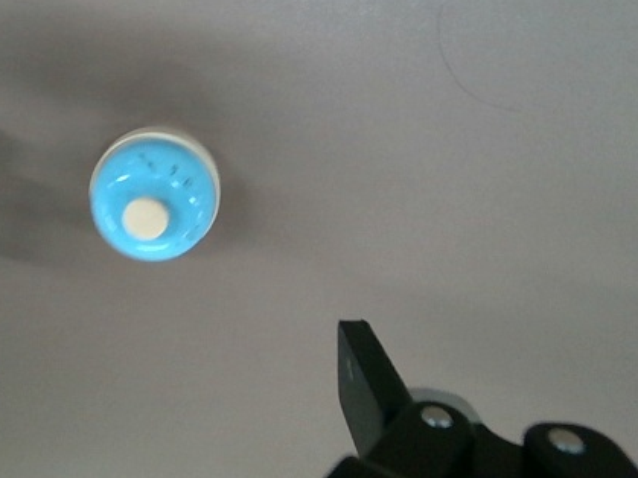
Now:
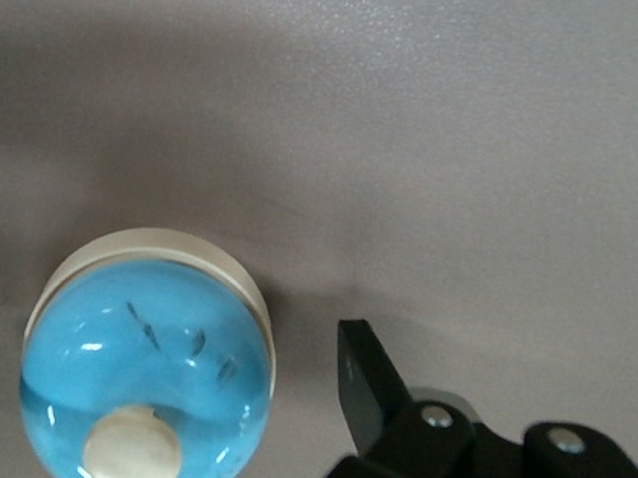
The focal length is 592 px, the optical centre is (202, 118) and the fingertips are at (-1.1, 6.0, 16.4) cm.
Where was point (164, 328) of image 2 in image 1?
[157, 164]
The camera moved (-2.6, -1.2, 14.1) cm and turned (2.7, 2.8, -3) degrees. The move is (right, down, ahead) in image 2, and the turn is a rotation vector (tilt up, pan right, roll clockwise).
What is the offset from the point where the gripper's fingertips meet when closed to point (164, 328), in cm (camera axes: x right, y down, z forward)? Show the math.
Same point in image 1: (157, 164)
Lens distortion: small
Without the rotation = (157, 164) rotated by (-2.7, -2.8, 3) degrees = (124, 189)
Shift in y = 189 − 328 = -139 px
Pixels from centre = 189 − 118 = 71 px
Depth = (focal length × move down − pixels from centre × move ahead) / shift = (592 × (-1.2) − 71 × 14.1) / (-139) = (-710.4 − 1001.1) / (-139) = -1711.5 / (-139) = 12.3 cm
Right of the camera = (x − centre x) × depth / focal length = (164 − 202) × 12.3 / 592 = -0.8 cm
Down from the camera = (y − centre y) × depth / focal length = (328 − 118) × 12.3 / 592 = 4.4 cm
From the fingertips = (right, down, depth) − fingertips = (-0.8, 4.4, 12.3) − (-1.1, 6.0, 16.4) = (0.3, -1.6, -4.1) cm
If I closed now, would that point be between the fingertips? no
